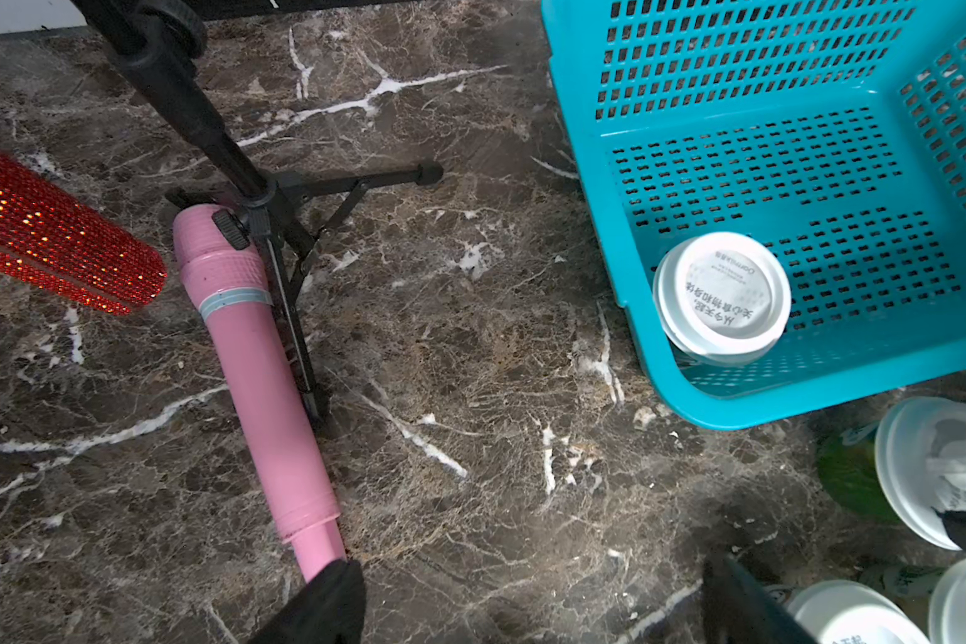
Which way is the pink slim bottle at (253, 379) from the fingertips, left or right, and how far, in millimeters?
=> Maybe 161 mm to the left.
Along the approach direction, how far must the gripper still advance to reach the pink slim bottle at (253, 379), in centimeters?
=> 14.6 cm along the approach axis.
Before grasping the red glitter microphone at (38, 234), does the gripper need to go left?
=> yes
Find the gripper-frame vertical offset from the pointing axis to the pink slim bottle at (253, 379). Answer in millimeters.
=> Shift 41 mm down.
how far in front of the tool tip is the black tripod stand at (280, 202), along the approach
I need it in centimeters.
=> Approximately 17.7 cm.
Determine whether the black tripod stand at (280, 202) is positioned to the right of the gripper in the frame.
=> no
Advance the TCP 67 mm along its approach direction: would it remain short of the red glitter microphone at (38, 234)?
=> yes
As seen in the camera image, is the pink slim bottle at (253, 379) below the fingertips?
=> No.
